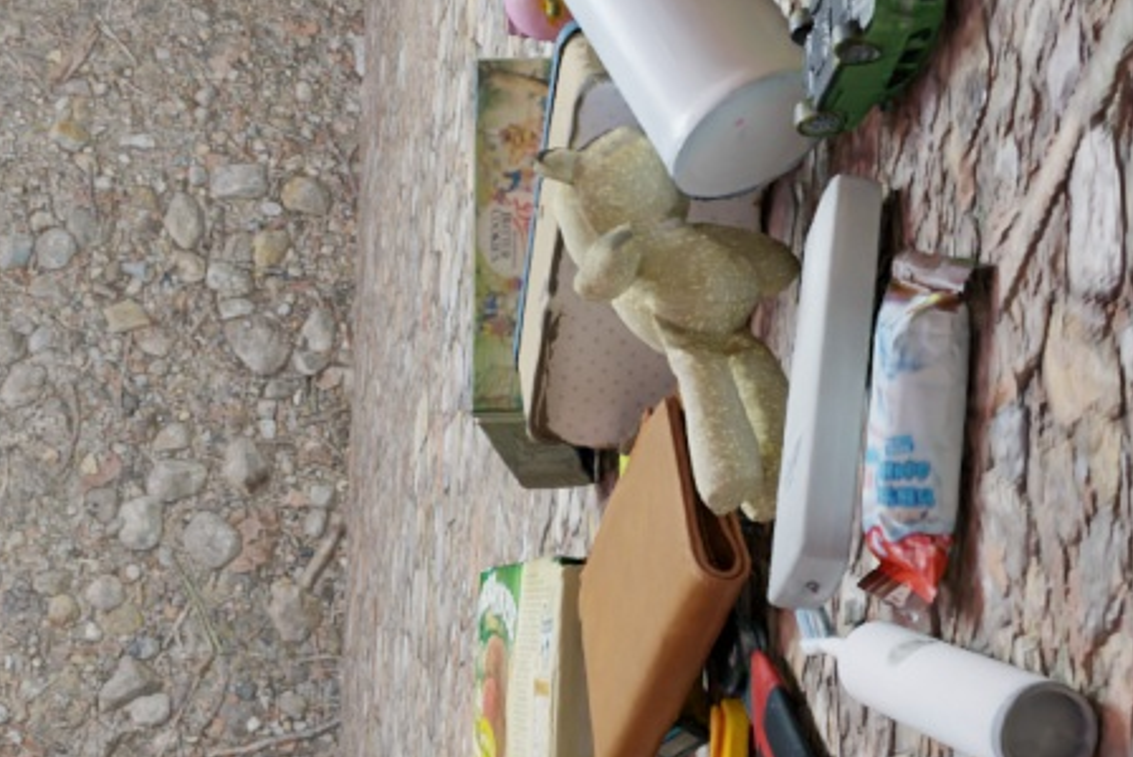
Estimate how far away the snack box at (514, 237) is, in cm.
117.5
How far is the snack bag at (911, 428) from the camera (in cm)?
67.6
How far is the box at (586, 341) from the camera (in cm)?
93.4
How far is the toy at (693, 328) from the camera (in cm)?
83.0
